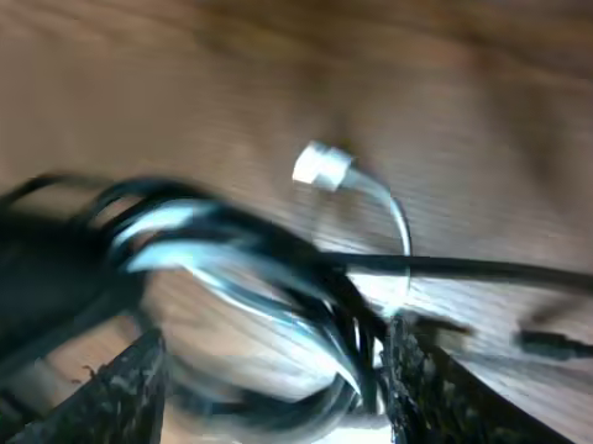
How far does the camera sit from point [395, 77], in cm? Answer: 19.4 centimeters
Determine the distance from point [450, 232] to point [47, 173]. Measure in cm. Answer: 33.1 centimeters
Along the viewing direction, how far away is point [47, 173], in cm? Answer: 33.9 centimeters
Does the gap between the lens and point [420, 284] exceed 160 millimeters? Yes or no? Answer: yes
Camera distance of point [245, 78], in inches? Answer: 9.1 inches
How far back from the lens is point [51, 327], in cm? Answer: 10.1 centimeters
